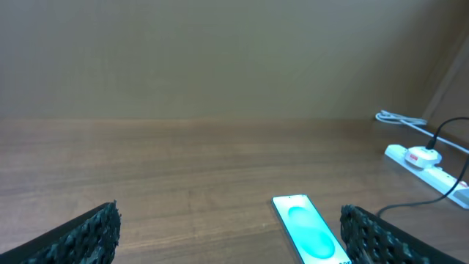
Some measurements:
Input: How far laterally do the gripper fingers have to travel to be aligned with the phone?
Output: Right: 11.9 centimetres.
Input: Along the approach direction, how far must the gripper still advance to reach the phone?
Output: Roughly 16.0 centimetres.
Input: Gripper vs the phone in the camera picture: move up or move down to point straight at it?
Output: Down.
